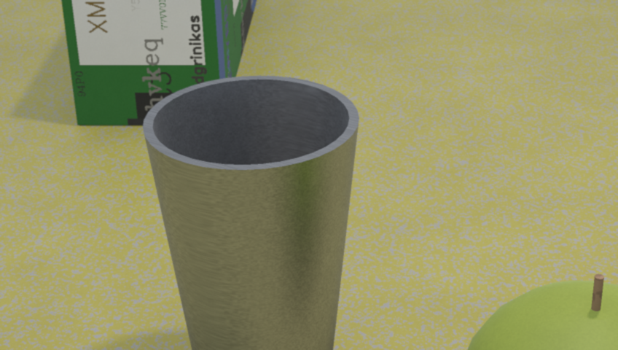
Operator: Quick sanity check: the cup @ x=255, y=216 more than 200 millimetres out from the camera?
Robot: yes
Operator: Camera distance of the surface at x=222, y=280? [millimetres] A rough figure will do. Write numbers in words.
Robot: three hundred sixty-five millimetres
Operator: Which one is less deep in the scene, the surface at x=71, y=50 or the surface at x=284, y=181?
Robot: the surface at x=284, y=181
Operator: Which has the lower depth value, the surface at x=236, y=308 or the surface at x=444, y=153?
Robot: the surface at x=236, y=308
